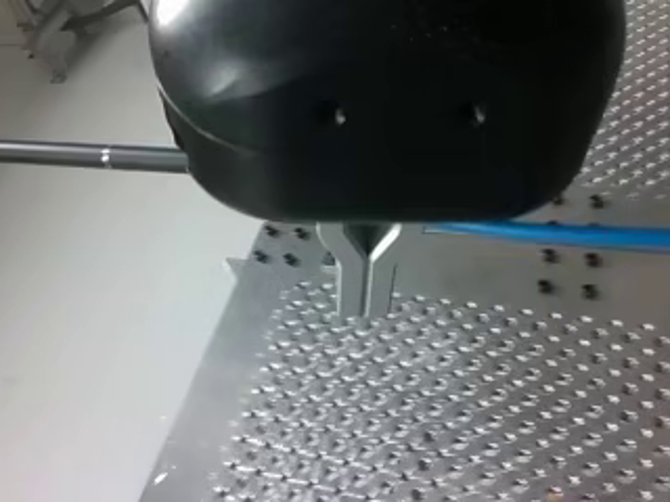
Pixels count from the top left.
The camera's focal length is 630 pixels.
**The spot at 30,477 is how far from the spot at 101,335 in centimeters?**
33 centimeters

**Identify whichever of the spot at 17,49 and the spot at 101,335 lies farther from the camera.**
The spot at 17,49

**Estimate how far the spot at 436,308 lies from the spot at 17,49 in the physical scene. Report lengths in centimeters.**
238 centimeters

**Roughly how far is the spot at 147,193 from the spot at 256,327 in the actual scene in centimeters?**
130 centimeters

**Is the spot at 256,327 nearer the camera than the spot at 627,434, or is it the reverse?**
The spot at 627,434

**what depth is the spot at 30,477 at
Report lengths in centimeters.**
123 centimeters

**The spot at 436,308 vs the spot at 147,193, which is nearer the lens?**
The spot at 436,308

